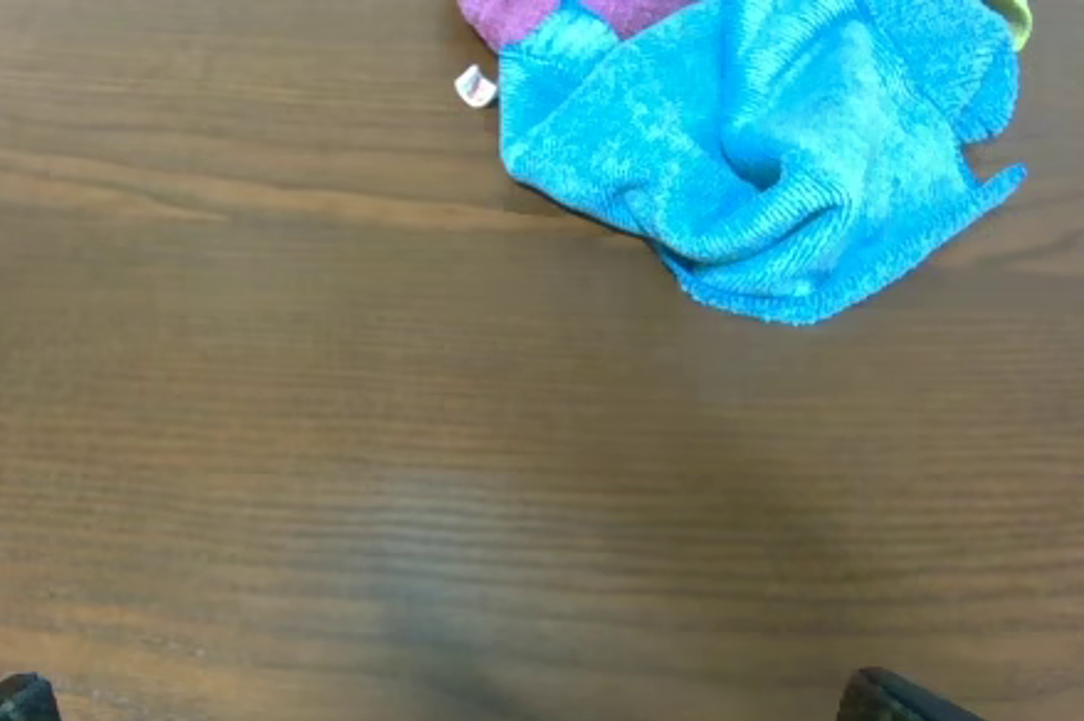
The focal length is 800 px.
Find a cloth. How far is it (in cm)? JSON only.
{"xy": [769, 149], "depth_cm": 25.1}
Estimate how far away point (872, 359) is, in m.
0.269
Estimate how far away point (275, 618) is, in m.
0.207
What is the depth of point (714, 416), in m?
0.252
